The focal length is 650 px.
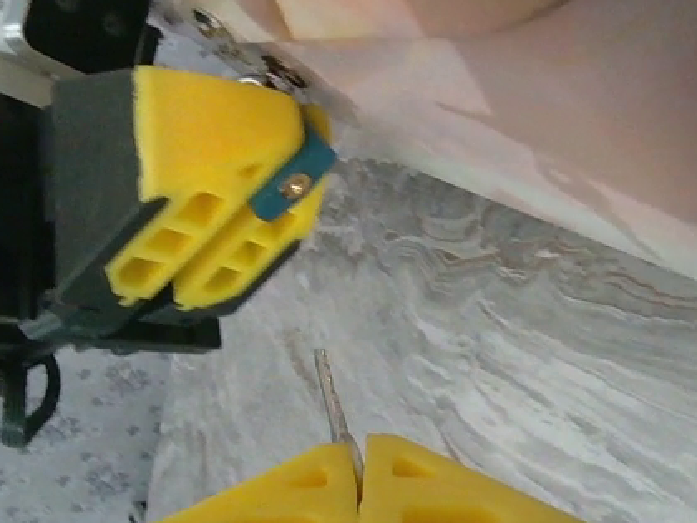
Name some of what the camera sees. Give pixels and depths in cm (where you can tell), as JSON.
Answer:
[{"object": "bare marbled tabletop", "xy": [515, 379], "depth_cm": 23.3}, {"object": "padlock", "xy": [292, 180], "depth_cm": 15.8}, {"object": "key", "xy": [334, 404]}, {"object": "pink box", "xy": [531, 14]}]

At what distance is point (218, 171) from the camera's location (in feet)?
0.477

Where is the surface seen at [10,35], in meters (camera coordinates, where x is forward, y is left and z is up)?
(0.185, 0.099, 0.066)

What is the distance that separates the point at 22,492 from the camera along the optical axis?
702mm

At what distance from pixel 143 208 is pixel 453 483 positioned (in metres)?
0.094

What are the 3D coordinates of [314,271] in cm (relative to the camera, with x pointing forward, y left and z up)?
(40.6, 2.1, -0.6)

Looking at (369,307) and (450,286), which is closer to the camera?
(450,286)

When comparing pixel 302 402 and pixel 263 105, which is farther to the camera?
pixel 302 402

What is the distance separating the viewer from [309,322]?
1.312 ft

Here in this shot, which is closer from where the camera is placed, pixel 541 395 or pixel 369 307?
pixel 541 395

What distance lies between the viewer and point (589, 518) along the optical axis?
0.195 meters

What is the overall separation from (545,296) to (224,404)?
35.0 centimetres

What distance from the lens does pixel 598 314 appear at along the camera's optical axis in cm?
20.4

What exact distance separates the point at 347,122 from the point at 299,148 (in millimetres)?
33

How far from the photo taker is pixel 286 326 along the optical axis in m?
0.432

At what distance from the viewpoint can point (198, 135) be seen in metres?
0.146

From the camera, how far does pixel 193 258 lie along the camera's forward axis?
17.4 centimetres

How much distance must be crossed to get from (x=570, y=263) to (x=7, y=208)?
173 mm
